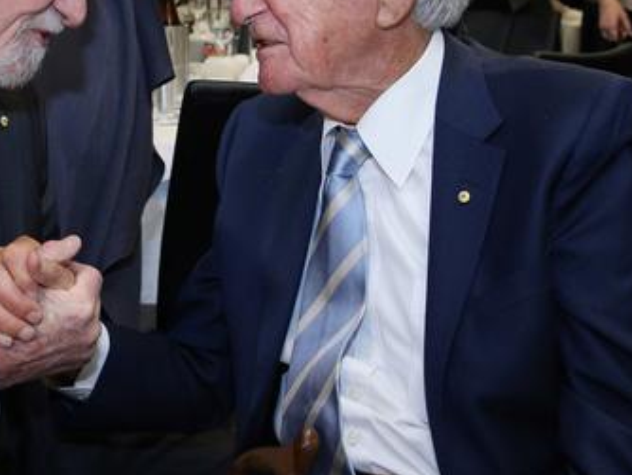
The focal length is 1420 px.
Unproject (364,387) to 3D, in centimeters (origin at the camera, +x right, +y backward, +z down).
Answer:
(6, -172, 18)

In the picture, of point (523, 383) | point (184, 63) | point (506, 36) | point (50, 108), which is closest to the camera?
point (523, 383)

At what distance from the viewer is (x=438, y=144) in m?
1.70

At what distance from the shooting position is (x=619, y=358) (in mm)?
1599

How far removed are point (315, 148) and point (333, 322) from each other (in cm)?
26

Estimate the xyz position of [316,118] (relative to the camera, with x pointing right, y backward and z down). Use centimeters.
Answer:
(0, -191, -16)

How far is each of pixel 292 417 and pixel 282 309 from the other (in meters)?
0.13

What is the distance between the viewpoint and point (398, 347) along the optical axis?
5.62 ft

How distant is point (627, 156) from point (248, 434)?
0.59 metres

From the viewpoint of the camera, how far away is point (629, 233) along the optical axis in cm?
163

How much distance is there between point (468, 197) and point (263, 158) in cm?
34

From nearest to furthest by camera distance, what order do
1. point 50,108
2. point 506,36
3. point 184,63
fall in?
point 50,108
point 184,63
point 506,36

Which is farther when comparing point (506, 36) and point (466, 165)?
point (506, 36)

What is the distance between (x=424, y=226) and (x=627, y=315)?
260 mm

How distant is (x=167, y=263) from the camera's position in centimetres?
253

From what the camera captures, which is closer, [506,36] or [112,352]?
[112,352]

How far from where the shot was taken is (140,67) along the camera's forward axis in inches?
98.0

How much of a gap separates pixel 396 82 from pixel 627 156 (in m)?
0.30

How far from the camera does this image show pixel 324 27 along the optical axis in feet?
5.79

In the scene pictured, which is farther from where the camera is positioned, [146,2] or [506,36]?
[506,36]

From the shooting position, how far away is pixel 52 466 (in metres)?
1.92

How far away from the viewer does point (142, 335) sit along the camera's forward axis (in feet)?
6.09

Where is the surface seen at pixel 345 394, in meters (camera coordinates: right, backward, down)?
(0.04, -1.74, 0.19)
